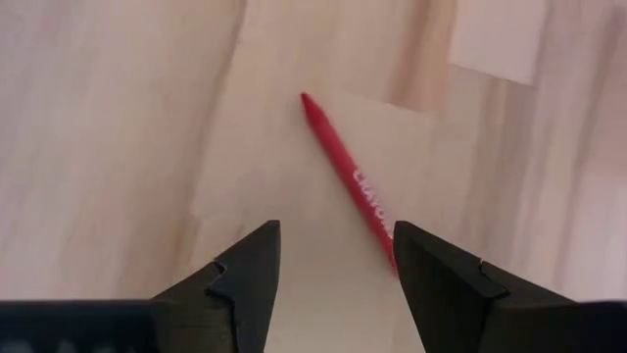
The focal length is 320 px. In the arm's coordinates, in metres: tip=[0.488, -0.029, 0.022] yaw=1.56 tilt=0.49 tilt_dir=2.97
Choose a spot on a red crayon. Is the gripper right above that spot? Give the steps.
Red crayon: at (350, 178)
Going straight down, the gripper lands at: (332, 229)
Gap right in the picture: about 0.008 m
Gap up in the picture: about 0.020 m
Picture right, in the arm's axes = (cos(yaw), sin(yaw)) = (cos(1.56), sin(1.56)) = (0.011, 1.000)
Picture up, in the arm's axes = (-sin(yaw), cos(yaw)) = (-1.000, 0.011)
Move = gap right * picture right + gap up * picture up = 0.008 * (0.011, 1.000) + 0.020 * (-1.000, 0.011) = (-0.020, 0.008) m
Target = tip + move = (0.488, -0.029) + (-0.020, 0.008) = (0.468, -0.021) m
Distance to move = sqrt((-0.020)^2 + 0.008^2) = 0.022 m
Lined up (within 0.02 m)? 0.022 >= 0.02, so no
